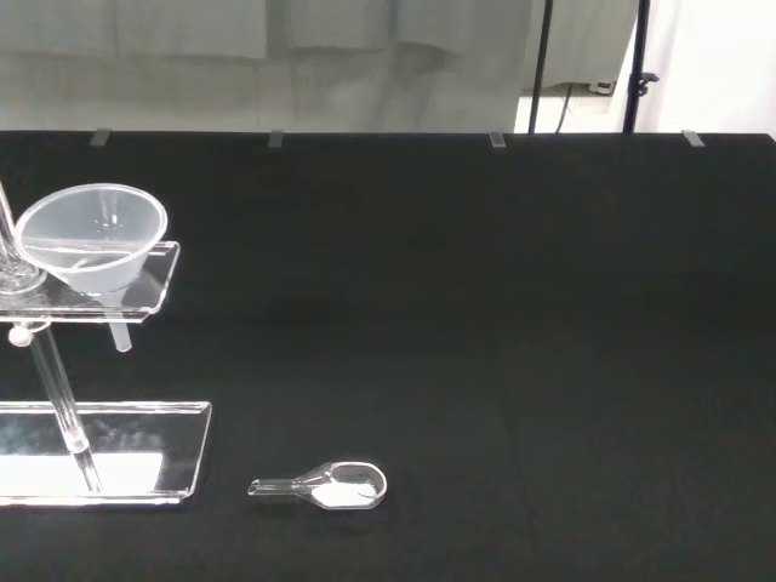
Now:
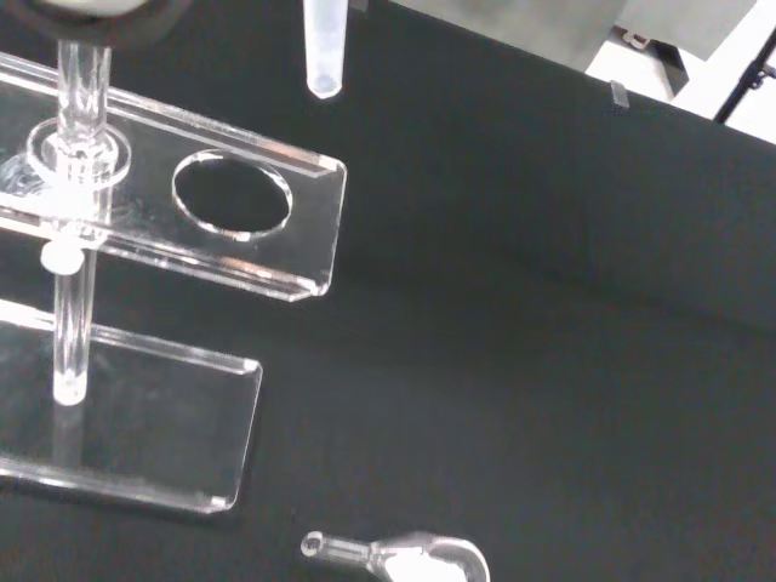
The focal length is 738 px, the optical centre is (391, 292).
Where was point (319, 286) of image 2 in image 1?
[153, 308]
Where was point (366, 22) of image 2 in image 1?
[281, 153]
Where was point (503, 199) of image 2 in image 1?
[397, 245]
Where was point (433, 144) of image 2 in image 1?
[337, 223]
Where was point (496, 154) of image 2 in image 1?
[390, 215]
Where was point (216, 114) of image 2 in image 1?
hidden
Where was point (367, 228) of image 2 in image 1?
[287, 294]
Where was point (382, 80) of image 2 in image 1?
[294, 190]
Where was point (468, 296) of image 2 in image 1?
[370, 319]
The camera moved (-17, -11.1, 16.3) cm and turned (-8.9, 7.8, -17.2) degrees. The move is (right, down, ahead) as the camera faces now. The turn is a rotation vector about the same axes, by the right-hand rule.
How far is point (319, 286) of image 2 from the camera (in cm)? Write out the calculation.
Same point in image 1: (153, 308)
Lens distortion: small
Without the rotation = (153, 308) rotated by (8.9, -7.8, 17.2) degrees = (57, 99)
Disparity in x = 57 - 319 = -262 px
Pixels from centre = 57 - 391 = -334 px
Depth = (focal length * move right - pixels from centre * move ahead) / disparity = (738 * (-17) - (-334) * 16.3) / (-262) = (-12546 - (-5444.2)) / (-262) = -7101.8 / (-262) = 27.1 cm
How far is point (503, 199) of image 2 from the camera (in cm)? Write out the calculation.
Same point in image 1: (397, 245)
Lens distortion: small
Without the rotation = (397, 245) rotated by (8.9, -7.8, 17.2) degrees = (328, 117)
Disparity in x = 328 - 503 = -175 px
Pixels from centre = 328 - 391 = -63 px
Depth = (focal length * move right - pixels from centre * move ahead) / disparity = (738 * (-17) - (-63) * 16.3) / (-175) = (-12546 - (-1026.9)) / (-175) = -11519.1 / (-175) = 65.8 cm
